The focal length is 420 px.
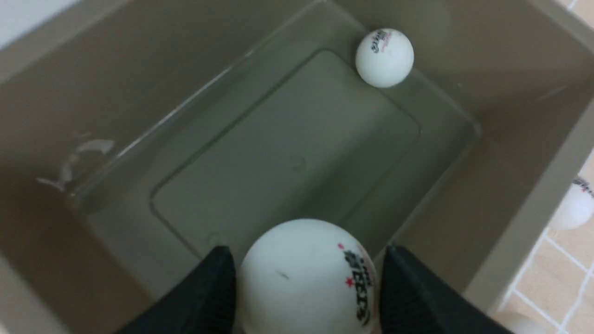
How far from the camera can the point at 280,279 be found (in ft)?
0.333

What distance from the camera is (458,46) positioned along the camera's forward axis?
0.967ft

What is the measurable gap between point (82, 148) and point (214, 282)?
0.176 m

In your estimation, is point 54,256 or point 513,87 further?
point 513,87

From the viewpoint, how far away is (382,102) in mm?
317

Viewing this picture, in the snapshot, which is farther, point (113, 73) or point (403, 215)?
point (403, 215)

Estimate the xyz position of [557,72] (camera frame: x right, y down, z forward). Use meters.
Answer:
(0.160, -0.062, 0.260)

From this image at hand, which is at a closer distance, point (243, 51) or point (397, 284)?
point (397, 284)

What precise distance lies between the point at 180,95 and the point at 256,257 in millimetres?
193

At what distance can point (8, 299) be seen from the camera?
0.153 metres

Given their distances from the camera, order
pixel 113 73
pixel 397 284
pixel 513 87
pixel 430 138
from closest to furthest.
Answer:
pixel 397 284 < pixel 113 73 < pixel 513 87 < pixel 430 138

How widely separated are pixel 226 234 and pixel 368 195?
0.328 feet

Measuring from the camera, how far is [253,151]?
28.5 centimetres

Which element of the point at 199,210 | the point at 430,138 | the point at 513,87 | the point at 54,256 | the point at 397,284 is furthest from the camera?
the point at 430,138

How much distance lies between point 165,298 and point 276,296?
1.04 inches

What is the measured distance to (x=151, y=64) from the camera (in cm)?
23.2

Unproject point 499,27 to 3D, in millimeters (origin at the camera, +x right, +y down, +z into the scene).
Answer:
(128, -93, 269)

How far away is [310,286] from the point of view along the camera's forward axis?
99mm

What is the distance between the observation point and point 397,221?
28.6cm

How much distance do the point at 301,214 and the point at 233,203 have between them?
0.148 ft

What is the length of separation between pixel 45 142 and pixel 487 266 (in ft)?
0.708

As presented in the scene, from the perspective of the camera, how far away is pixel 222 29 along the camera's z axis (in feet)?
0.870

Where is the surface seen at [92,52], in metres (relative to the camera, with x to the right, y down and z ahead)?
(-0.095, -0.055, 0.195)
